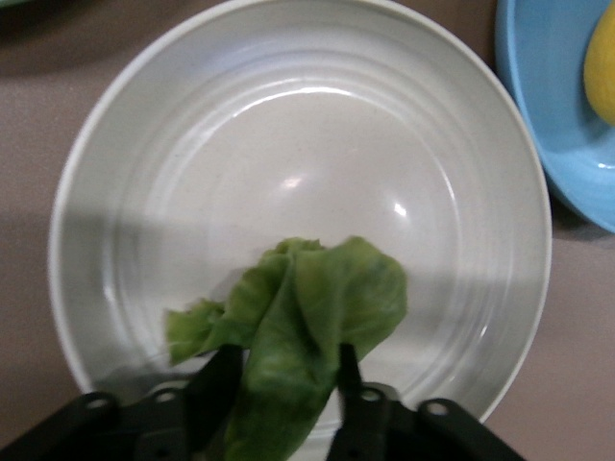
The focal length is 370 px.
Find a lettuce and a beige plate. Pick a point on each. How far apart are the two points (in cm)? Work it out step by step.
Lettuce: pixel (299, 318), depth ~ 13.1 cm
Beige plate: pixel (289, 126), depth ~ 15.1 cm
Offset in the image plane ~ 7.3 cm
Depth offset = 15.1 - 13.1 = 2.0 cm
Straight-line distance = sqrt(offset in the image plane**2 + depth offset**2) = sqrt(7.3**2 + 2.0**2) = 7.6 cm
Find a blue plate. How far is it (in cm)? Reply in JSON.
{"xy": [557, 115], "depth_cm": 18.5}
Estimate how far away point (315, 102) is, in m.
0.15
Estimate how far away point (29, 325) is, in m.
0.13
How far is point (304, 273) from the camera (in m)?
0.13
